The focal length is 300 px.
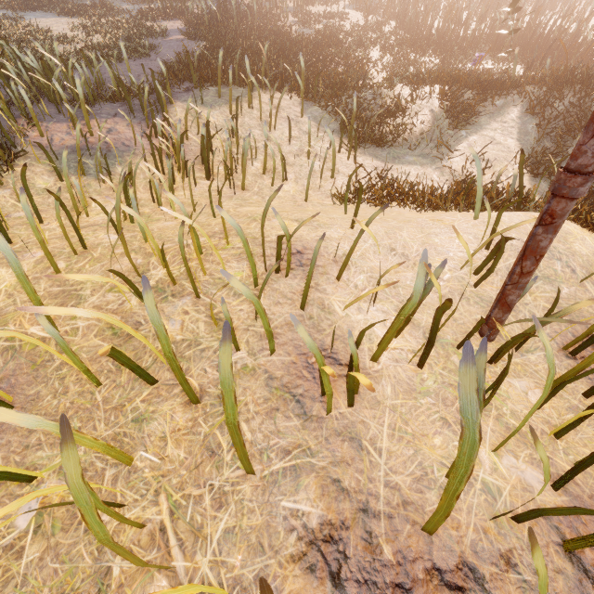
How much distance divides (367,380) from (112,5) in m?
24.5

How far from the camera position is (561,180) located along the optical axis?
1921 millimetres

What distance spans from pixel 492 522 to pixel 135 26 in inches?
784

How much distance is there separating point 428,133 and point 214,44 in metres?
8.33

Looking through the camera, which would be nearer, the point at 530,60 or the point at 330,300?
the point at 330,300

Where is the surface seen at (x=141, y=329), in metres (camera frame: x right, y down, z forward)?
(-1.41, 0.30, 2.70)

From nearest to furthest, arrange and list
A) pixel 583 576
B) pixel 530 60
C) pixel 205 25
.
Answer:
pixel 583 576
pixel 530 60
pixel 205 25

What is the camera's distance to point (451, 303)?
1.89 m

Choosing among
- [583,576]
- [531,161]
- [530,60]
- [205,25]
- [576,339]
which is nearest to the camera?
[583,576]

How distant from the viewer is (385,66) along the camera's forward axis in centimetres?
1111

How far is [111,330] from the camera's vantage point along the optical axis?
2727 mm

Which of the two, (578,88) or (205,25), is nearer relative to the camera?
(578,88)

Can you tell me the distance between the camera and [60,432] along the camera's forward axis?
3.55 ft

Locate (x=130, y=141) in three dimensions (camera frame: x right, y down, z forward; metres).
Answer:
(-3.74, -3.49, 6.67)

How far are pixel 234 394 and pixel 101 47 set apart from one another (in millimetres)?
16009

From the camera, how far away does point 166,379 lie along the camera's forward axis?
236 cm

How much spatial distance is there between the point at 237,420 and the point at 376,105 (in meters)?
9.54

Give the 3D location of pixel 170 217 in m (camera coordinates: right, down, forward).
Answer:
(-2.18, -1.36, 5.10)

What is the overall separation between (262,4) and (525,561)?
23969 mm

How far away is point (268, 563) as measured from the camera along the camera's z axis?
60.0 inches

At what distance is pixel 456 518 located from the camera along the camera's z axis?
1.60 metres

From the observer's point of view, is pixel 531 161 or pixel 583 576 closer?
pixel 583 576

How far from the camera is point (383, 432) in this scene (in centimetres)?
196
